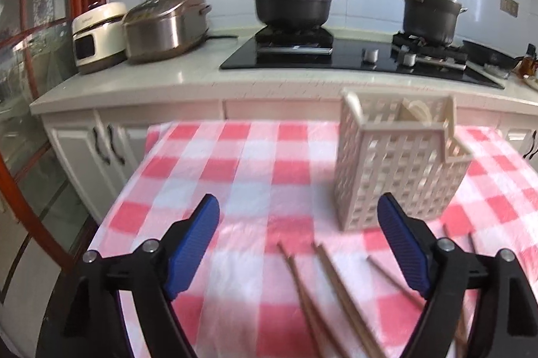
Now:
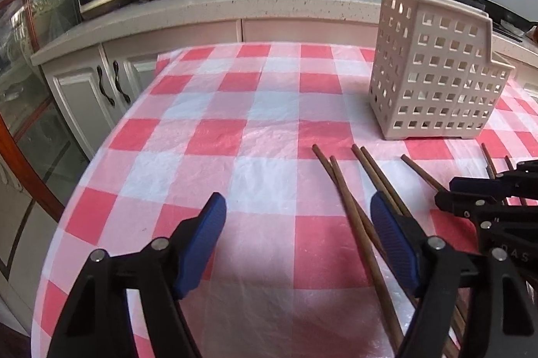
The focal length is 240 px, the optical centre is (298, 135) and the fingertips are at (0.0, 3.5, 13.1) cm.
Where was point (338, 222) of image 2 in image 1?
[294, 310]
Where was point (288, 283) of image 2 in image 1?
[253, 352]
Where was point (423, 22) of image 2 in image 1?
[370, 144]
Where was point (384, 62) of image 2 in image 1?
[342, 165]
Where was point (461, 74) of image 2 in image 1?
[414, 177]
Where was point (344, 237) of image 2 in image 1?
[298, 322]
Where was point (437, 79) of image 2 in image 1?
[388, 185]
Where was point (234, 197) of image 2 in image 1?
[212, 286]
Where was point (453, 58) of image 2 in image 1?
[405, 166]
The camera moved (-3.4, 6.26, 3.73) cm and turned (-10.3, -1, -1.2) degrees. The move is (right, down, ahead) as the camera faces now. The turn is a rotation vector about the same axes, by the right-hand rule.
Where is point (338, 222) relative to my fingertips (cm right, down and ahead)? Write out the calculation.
In image 1: (294, 310)
Lens distortion: too large to triangulate
Estimated depth ~ 16.9 cm
Right of the camera ~ 3.0 cm
Down from the camera ~ 6.5 cm
Offset = (right, down, depth) - fingertips = (3.0, 6.5, 16.9) - (0.0, 3.5, 13.1) = (3.0, 3.0, 3.8) cm
Between the fingers? no
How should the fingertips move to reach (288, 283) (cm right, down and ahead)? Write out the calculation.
In image 1: (253, 352)
Lens distortion: too large to triangulate
Estimated depth ~ 13.4 cm
Right of the camera ~ -0.7 cm
Down from the camera ~ 9.6 cm
Offset = (right, down, depth) - fingertips = (-0.7, 9.6, 13.4) - (0.0, 3.5, 13.1) = (-0.7, 6.1, 0.3) cm
Between the fingers? no
